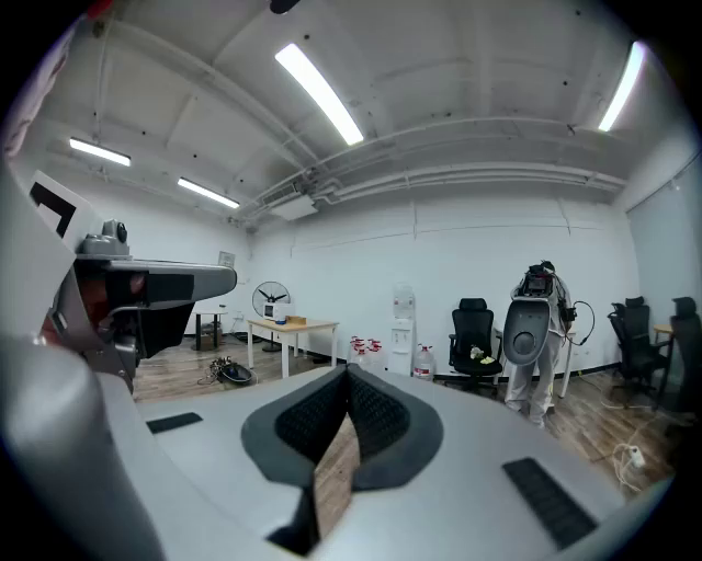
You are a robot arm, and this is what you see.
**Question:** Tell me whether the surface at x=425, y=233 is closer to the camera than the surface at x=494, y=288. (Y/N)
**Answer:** N.

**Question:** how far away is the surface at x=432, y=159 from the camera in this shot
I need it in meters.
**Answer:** Roughly 2.10 m.

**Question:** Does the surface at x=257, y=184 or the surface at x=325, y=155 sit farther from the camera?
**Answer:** The surface at x=257, y=184.

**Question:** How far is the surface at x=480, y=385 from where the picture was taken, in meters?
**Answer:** Roughly 1.45 m.

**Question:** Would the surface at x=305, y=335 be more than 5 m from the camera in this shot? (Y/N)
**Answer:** N.

